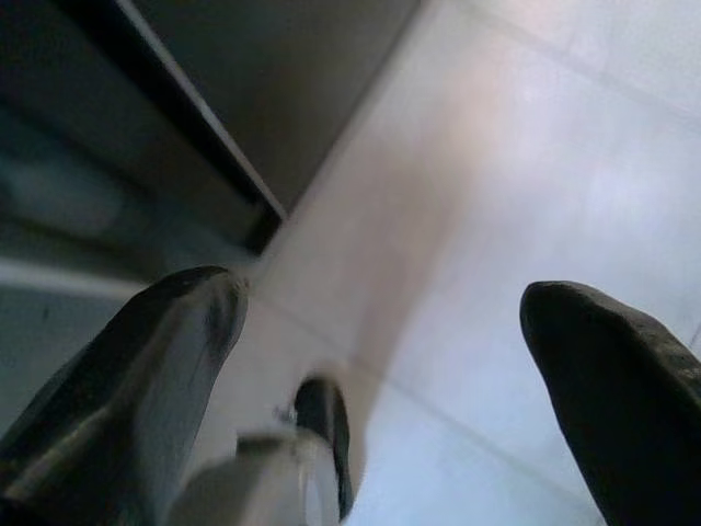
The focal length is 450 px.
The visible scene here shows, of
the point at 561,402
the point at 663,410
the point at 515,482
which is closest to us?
the point at 663,410

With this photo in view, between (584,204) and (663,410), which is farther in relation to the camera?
(584,204)

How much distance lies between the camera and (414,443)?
62.5 centimetres

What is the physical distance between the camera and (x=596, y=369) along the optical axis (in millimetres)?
75

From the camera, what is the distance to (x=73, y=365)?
0.201 feet

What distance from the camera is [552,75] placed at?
2.209ft

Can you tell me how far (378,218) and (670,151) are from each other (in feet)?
1.44

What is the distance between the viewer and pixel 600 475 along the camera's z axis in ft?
0.25

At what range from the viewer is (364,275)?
64.4 cm

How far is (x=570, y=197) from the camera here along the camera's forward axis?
65.0cm

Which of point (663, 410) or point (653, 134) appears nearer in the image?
point (663, 410)

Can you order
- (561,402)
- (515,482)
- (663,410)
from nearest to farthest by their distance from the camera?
(663,410), (561,402), (515,482)

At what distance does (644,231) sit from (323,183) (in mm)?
472

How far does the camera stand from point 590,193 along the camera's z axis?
2.133 feet

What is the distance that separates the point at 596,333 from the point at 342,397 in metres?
0.59

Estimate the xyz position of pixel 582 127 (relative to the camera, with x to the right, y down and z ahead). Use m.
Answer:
(0.350, -0.197, 0.669)

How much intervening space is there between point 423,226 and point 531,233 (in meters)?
0.16

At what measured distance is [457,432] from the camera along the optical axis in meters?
0.62

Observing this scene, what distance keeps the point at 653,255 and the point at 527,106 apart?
0.935 ft

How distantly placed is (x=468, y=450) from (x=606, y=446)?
0.61 m

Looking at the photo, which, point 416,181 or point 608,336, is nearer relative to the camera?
point 608,336

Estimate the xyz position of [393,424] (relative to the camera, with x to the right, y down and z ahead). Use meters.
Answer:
(0.061, 0.236, 0.628)

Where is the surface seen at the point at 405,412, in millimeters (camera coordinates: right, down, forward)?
(78, 219, 628)
